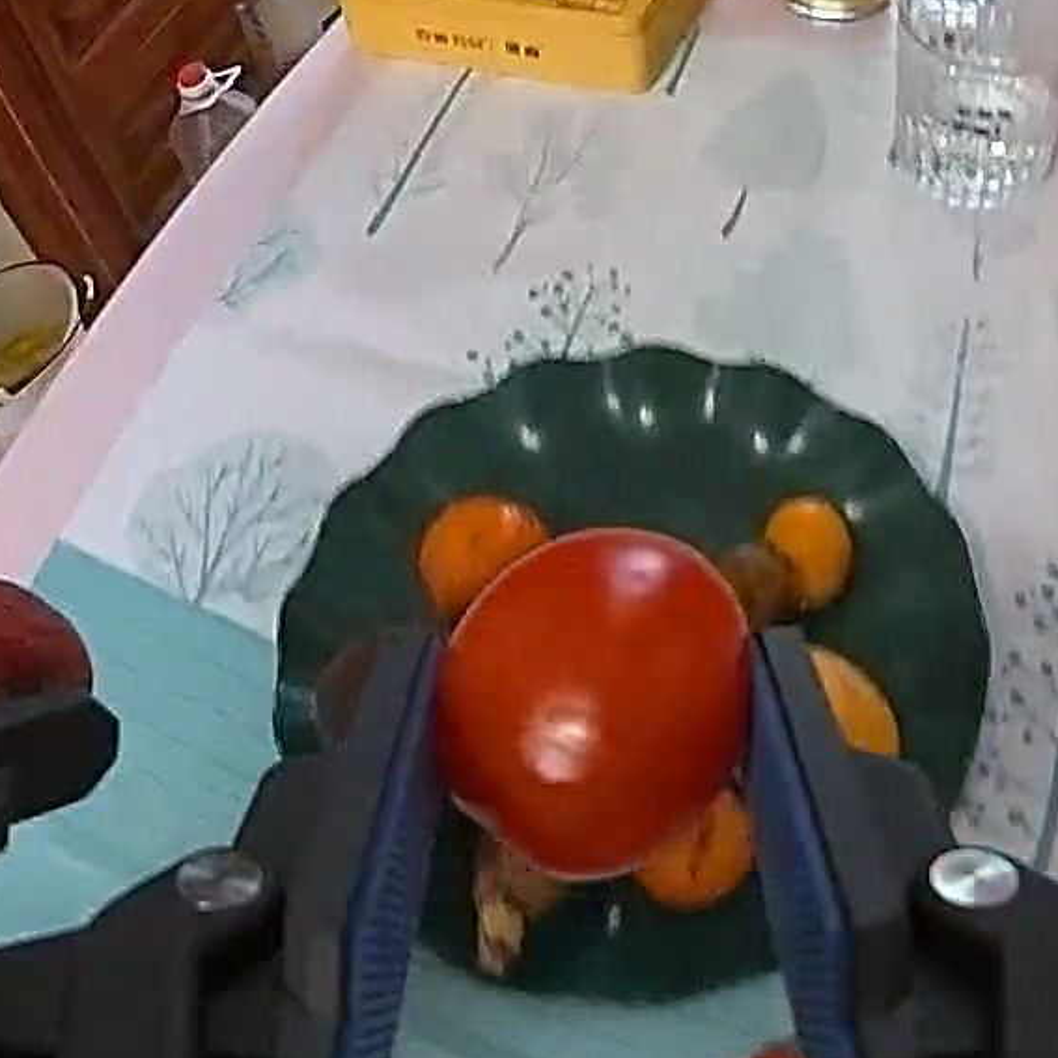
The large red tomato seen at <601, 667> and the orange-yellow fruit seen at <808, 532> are 28.3 cm apart.
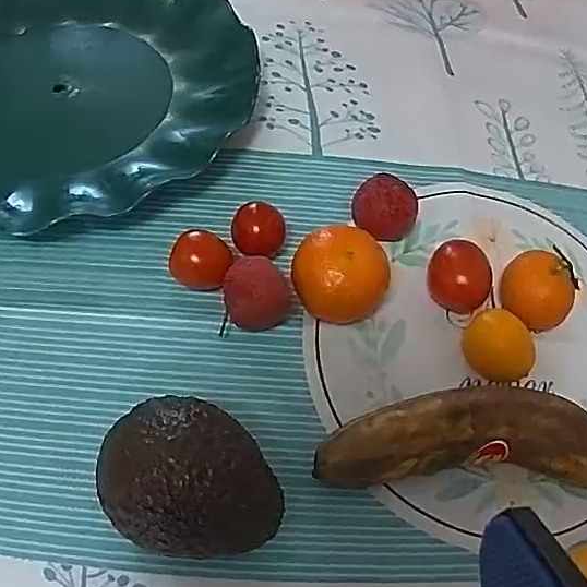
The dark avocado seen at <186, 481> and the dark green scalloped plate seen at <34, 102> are 25.8 cm apart.
